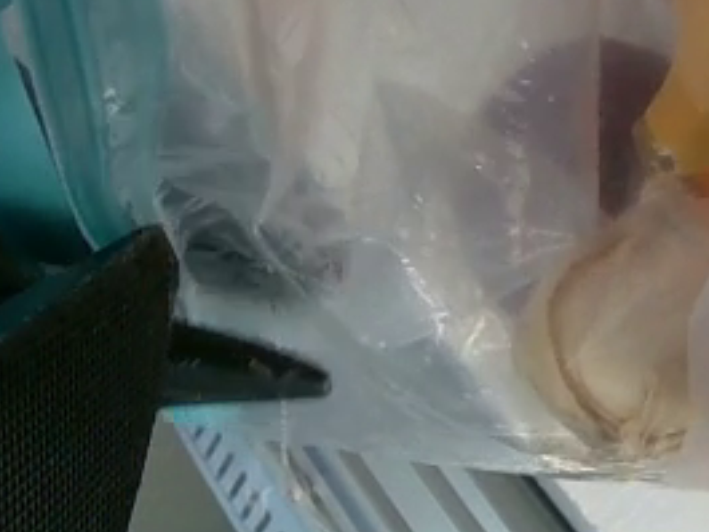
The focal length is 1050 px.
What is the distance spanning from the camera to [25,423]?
0.351ft

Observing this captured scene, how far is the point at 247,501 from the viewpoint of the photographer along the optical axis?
1.531 feet

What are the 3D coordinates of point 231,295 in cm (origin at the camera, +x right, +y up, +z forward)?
(-2.1, -0.5, 18.8)

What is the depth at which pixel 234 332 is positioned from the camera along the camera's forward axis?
0.184 m

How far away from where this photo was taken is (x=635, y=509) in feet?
1.040

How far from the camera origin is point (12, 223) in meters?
0.149

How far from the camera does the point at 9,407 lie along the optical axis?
0.341 ft

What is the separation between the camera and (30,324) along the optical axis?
4.29 inches

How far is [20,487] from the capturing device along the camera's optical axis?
10.7cm

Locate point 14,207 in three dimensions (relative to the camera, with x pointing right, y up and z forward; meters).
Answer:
(-0.045, 0.008, 0.147)

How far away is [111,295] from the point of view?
12.6 cm
